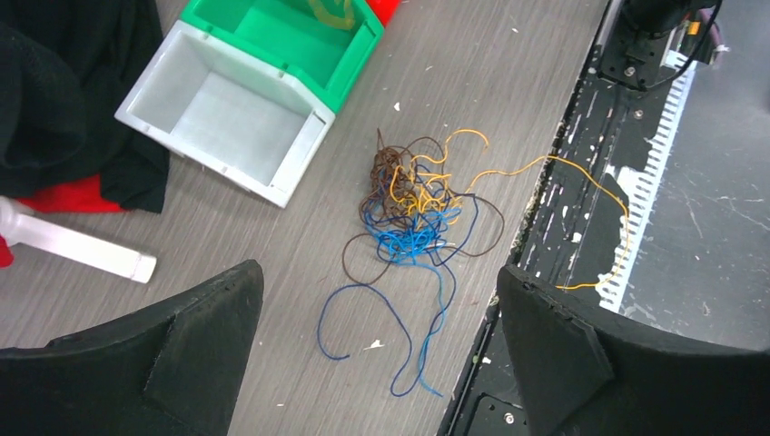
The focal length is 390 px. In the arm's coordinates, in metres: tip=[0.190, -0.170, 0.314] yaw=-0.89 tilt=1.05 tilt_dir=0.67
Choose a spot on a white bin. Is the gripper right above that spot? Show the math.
White bin: pixel (215, 104)
Going straight down, the gripper lands at: (378, 282)
Error right in the picture ≈ -0.196 m
Error up in the picture ≈ 0.211 m
Picture right, in the arm's axes = (cos(yaw), sin(yaw)) = (cos(-0.89), sin(-0.89)) = (0.629, -0.777)
Picture up, in the arm's axes = (-sin(yaw), cos(yaw)) = (0.777, 0.629)
Move = error right * picture right + error up * picture up = -0.196 * (0.629, -0.777) + 0.211 * (0.777, 0.629) = (0.041, 0.285) m
Goal = tip + move = (0.190, -0.170) + (0.041, 0.285) = (0.231, 0.115) m
Length of the move = sqrt(0.041^2 + 0.285^2) = 0.288 m
Lined up (within 0.02 m)? 0.288 >= 0.02, so no
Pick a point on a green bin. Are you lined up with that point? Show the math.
Green bin: pixel (313, 36)
Going straight down, the gripper lands at: (378, 282)
Error right in the picture ≈ -0.081 m
Error up in the picture ≈ 0.300 m
Picture right, in the arm's axes = (cos(yaw), sin(yaw)) = (cos(-0.89), sin(-0.89)) = (0.629, -0.777)
Picture up, in the arm's axes = (-sin(yaw), cos(yaw)) = (0.777, 0.629)
Move = error right * picture right + error up * picture up = -0.081 * (0.629, -0.777) + 0.300 * (0.777, 0.629) = (0.182, 0.252) m
Goal = tip + move = (0.190, -0.170) + (0.182, 0.252) = (0.372, 0.082) m
Length of the move = sqrt(0.182^2 + 0.252^2) = 0.311 m
Lined up (within 0.02 m)? 0.311 >= 0.02, so no
